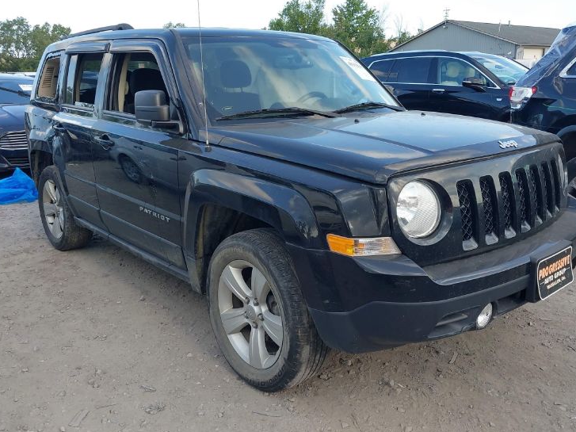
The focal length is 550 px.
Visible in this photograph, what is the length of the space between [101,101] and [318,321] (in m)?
2.59

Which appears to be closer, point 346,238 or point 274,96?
point 346,238

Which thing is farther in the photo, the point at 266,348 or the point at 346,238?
the point at 266,348

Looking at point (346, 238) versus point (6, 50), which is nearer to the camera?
point (346, 238)

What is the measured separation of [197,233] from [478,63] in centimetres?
619

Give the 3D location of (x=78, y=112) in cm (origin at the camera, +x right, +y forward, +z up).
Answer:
(-169, 450, 84)

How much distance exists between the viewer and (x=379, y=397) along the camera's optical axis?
2.95m

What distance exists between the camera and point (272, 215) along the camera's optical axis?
8.58 feet

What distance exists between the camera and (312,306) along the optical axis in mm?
2532

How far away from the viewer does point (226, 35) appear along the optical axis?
12.0 ft

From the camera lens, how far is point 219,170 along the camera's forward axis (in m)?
2.93

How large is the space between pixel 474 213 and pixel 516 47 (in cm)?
4302

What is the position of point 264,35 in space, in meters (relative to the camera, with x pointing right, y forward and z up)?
(-0.16, 3.83, 1.25)

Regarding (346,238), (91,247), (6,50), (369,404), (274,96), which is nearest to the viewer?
(346,238)

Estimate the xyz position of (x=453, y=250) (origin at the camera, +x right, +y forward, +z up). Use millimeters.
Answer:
(742, 2471, -156)

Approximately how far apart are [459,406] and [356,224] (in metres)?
1.21

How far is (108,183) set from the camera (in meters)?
4.08

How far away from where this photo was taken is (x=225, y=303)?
3153 millimetres

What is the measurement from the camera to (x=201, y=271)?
10.9 feet

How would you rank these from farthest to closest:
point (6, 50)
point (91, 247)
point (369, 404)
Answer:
point (6, 50)
point (91, 247)
point (369, 404)

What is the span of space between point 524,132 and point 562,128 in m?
2.38

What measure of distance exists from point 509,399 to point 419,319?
3.07 feet

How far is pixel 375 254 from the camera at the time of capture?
7.71ft
